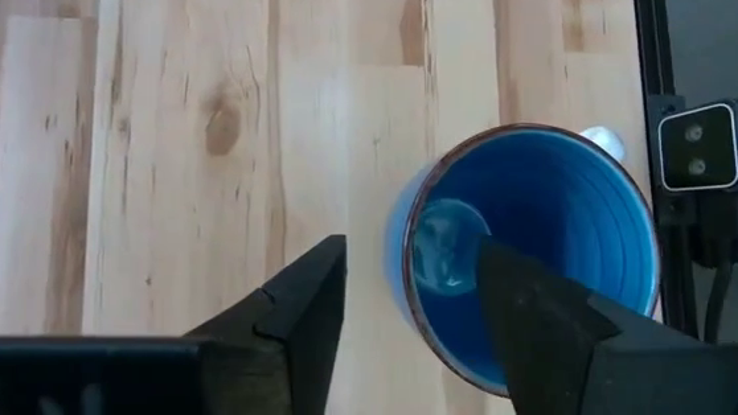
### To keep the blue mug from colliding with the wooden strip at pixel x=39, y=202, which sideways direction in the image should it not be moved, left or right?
left

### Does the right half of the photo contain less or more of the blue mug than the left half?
more

